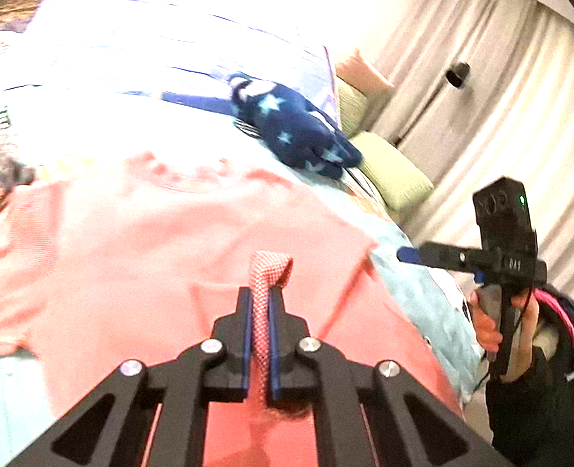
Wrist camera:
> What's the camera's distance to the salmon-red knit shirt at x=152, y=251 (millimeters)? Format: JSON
{"answer_mm": 172}
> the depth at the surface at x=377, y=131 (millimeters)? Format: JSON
{"answer_mm": 1587}
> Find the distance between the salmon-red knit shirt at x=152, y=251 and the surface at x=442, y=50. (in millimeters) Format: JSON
{"answer_mm": 1879}
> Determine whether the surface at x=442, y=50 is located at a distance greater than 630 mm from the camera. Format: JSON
{"answer": true}
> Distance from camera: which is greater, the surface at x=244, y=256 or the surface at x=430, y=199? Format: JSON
{"answer": "surface at x=430, y=199"}
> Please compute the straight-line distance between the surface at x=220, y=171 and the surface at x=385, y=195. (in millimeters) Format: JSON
{"answer_mm": 1087}
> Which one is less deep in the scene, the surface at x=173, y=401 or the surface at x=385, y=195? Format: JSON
{"answer": "surface at x=173, y=401"}
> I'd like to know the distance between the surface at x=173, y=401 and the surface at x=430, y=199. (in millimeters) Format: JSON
{"answer_mm": 1570}
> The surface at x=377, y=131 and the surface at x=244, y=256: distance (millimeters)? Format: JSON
{"answer_mm": 1678}
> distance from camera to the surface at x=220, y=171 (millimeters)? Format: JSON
{"answer_mm": 313}
